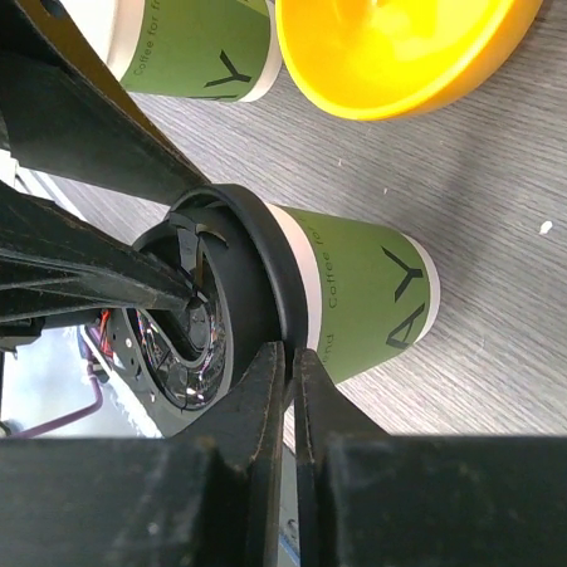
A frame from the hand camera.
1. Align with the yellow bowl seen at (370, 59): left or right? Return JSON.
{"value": "right"}
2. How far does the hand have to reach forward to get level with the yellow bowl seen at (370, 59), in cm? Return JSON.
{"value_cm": 12.8}
